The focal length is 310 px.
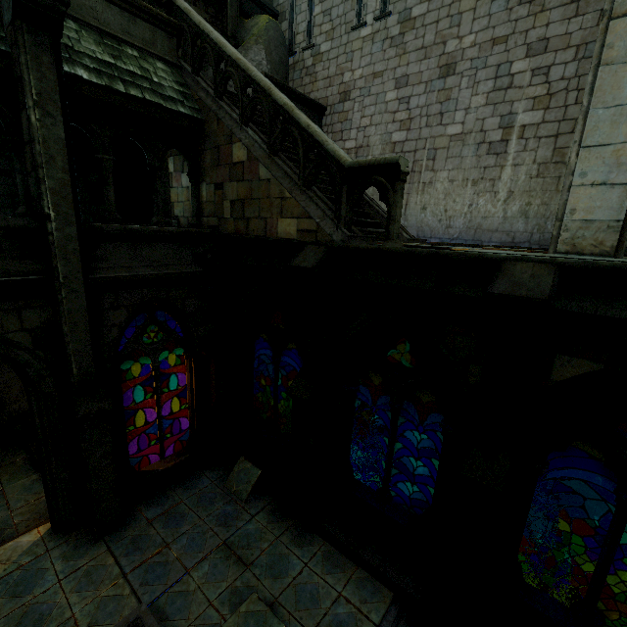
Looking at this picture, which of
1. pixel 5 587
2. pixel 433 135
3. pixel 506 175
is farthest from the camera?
pixel 433 135

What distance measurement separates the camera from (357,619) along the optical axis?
17.6 ft

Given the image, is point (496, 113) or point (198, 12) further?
point (198, 12)

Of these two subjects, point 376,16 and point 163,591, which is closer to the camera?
point 163,591

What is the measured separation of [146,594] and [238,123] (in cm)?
919

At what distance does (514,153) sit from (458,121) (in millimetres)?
1915

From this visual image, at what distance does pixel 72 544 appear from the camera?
6.39 m

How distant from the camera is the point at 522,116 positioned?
8.12 meters

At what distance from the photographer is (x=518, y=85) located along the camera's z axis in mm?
8141

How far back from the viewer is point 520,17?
806cm

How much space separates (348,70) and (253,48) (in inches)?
136

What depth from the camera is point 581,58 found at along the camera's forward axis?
24.2 feet

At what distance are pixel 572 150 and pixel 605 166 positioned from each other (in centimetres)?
49

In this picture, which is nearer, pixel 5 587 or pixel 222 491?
pixel 5 587

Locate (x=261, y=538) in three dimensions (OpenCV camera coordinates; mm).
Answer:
(-1117, 4793, 6684)

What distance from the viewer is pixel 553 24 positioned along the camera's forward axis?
7.67m

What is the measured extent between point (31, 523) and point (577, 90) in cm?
1634

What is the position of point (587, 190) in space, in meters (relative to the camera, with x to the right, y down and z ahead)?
(4.06, -1.82, 4.65)

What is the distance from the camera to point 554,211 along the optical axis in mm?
7805

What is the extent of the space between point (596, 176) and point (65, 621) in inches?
426

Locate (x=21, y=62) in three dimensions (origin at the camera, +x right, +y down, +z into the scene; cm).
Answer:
(-424, -364, 454)

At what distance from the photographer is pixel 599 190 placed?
4570 mm

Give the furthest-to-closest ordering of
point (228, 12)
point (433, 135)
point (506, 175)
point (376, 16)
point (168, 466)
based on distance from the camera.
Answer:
1. point (228, 12)
2. point (376, 16)
3. point (433, 135)
4. point (506, 175)
5. point (168, 466)
